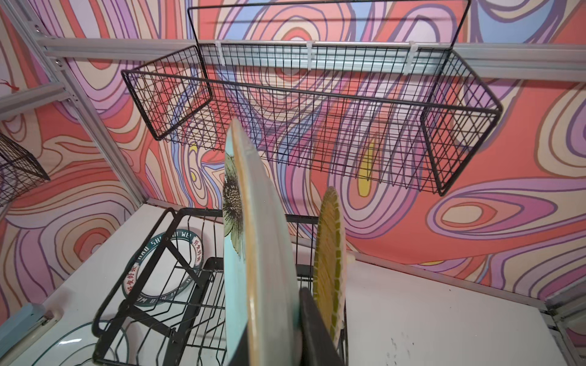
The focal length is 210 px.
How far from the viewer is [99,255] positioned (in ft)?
1.942

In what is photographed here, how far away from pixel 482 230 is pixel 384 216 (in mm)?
183

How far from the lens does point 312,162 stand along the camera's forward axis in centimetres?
46.5

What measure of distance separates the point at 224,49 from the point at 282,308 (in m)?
0.366

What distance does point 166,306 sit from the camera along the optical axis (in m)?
0.483

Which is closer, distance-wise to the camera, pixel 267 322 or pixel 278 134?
pixel 267 322

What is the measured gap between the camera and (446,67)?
0.819 ft

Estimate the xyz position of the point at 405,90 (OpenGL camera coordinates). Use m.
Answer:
(0.199, 0.138, -0.326)

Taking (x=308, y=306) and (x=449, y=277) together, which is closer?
(x=308, y=306)

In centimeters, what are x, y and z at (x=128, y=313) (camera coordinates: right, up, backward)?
(-19.4, -15.6, -26.1)

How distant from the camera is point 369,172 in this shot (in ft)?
1.422

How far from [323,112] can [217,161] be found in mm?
310

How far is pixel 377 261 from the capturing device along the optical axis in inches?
21.46

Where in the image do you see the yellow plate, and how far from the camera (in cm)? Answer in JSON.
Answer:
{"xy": [330, 253], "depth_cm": 17.4}

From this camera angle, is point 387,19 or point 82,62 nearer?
point 387,19

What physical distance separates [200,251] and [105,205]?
376mm

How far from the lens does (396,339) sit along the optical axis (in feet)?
1.373

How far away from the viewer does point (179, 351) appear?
38.6cm
